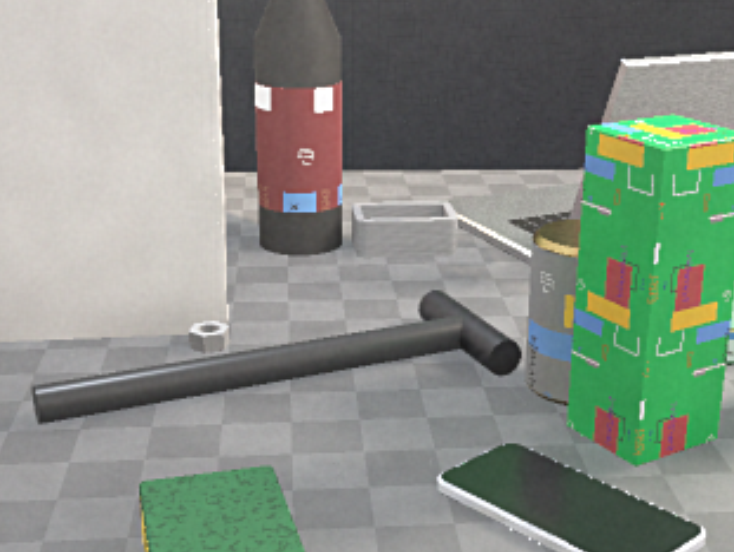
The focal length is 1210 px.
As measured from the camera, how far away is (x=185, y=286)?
896 mm

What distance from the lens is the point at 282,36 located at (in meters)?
1.023

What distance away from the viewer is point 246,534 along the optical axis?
58.1cm

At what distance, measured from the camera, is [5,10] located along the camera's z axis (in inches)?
32.20

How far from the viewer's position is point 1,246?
0.871 meters

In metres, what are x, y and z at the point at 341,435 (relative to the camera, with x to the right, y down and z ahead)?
(-0.016, 0.100, 0.753)

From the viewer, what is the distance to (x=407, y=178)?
134.0 cm

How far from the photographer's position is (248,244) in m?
1.114

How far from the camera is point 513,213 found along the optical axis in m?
1.171

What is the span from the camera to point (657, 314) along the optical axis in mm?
682

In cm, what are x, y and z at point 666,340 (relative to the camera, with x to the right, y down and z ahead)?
(17.5, 3.8, 69.3)

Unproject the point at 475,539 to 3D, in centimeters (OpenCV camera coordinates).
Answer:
(5.8, 14.0, 63.8)
